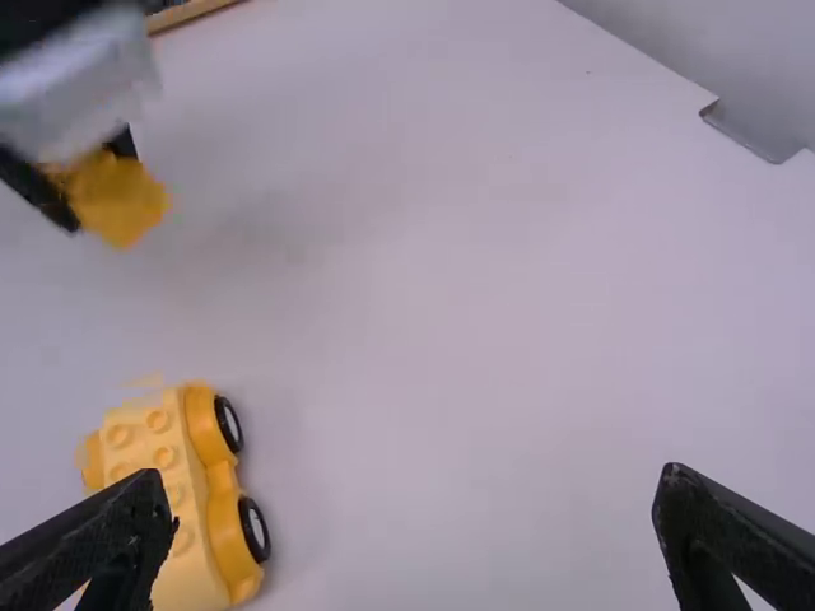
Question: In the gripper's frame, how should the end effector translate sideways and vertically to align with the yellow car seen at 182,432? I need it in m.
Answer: Left 0.092 m, down 0.058 m.

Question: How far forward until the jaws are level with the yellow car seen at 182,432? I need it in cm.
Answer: 8.8 cm.

